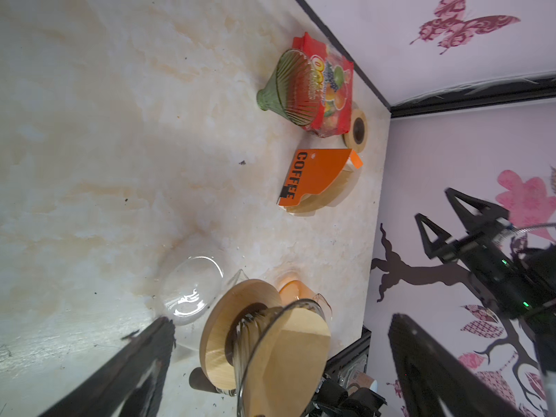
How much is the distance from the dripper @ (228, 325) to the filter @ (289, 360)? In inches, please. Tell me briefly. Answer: approx 2.8 inches
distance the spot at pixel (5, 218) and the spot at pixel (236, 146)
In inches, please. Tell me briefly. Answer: My estimate is 9.7 inches.
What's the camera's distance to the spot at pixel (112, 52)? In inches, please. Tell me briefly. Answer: I'd estimate 9.2 inches.
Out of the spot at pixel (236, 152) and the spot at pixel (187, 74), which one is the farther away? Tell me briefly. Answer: It's the spot at pixel (236, 152).
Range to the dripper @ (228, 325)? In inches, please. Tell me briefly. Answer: It's about 8.9 inches away.
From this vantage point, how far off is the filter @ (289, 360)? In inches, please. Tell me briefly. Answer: Approximately 9.4 inches.
